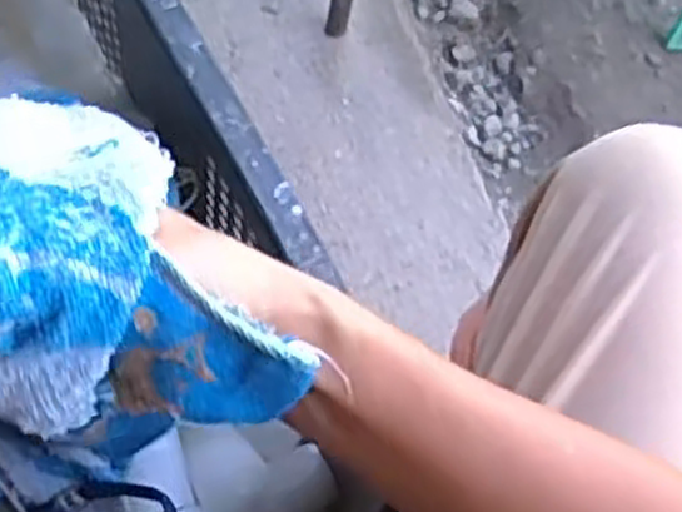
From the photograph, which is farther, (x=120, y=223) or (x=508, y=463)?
(x=508, y=463)

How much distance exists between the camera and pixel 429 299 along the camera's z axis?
1.066 m

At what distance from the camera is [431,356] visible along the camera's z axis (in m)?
0.345

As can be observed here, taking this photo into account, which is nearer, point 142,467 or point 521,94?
point 142,467

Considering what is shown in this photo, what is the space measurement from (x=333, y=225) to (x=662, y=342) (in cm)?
60.5

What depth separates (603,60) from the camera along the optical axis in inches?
46.77

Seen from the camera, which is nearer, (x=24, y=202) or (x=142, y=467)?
(x=24, y=202)

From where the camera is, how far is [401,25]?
3.889ft

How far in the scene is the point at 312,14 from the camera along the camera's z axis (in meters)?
1.169

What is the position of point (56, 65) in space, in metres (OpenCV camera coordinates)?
(-0.174, -0.117, 0.589)

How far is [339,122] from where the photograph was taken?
112.1 centimetres

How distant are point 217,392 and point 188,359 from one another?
0.86 inches

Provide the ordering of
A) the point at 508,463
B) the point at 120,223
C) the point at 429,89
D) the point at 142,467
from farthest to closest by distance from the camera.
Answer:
1. the point at 429,89
2. the point at 142,467
3. the point at 508,463
4. the point at 120,223

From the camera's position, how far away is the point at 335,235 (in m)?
1.072

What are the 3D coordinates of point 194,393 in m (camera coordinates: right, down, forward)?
(-0.050, 0.047, 0.335)

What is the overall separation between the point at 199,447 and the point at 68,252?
243 millimetres

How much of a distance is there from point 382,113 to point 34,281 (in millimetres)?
872

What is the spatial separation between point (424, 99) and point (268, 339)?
0.865 metres

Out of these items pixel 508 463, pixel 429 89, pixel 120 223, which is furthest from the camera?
pixel 429 89

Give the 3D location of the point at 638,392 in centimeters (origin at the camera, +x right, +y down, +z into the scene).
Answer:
(13.6, 6.3, 49.6)

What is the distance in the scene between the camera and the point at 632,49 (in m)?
1.197

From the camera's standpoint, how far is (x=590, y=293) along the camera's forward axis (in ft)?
1.670

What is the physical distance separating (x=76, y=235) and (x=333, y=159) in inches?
32.11
